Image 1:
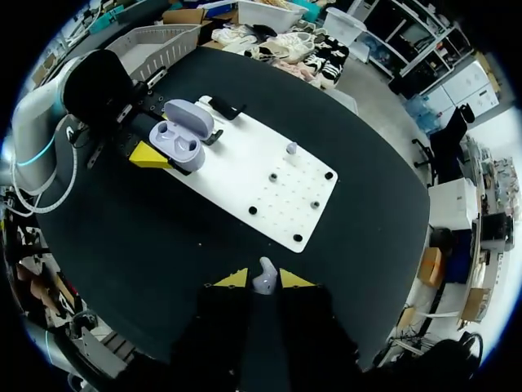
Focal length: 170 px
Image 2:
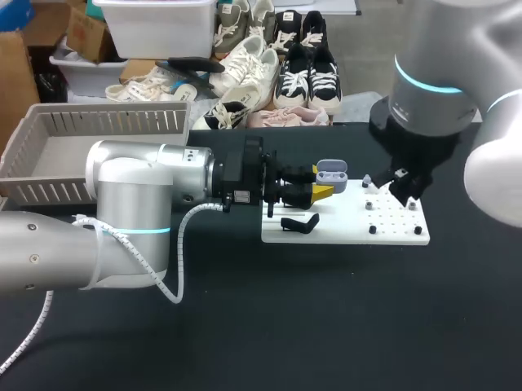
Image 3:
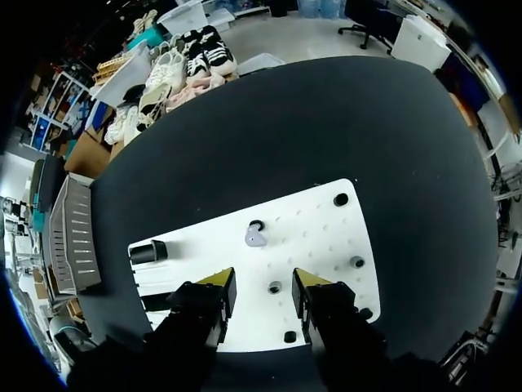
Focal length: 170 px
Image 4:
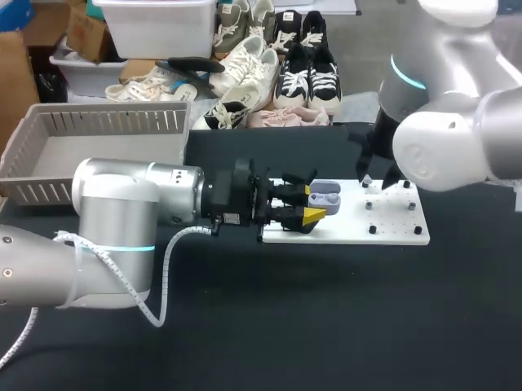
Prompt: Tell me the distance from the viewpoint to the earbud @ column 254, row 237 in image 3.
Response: 127 mm.

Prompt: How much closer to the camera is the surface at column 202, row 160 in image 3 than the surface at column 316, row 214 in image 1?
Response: 81 mm.

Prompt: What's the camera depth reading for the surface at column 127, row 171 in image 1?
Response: 233 mm.

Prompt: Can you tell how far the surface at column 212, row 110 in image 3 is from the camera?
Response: 203 mm.

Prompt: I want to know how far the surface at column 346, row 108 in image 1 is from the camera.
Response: 339 mm.

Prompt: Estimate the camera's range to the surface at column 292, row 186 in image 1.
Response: 272 mm.

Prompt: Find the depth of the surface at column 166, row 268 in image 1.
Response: 227 mm.

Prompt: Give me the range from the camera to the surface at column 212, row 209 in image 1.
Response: 253 mm.

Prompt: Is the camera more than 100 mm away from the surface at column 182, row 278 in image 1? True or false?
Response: True.

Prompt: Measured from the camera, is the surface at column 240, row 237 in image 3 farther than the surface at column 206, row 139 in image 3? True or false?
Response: False.

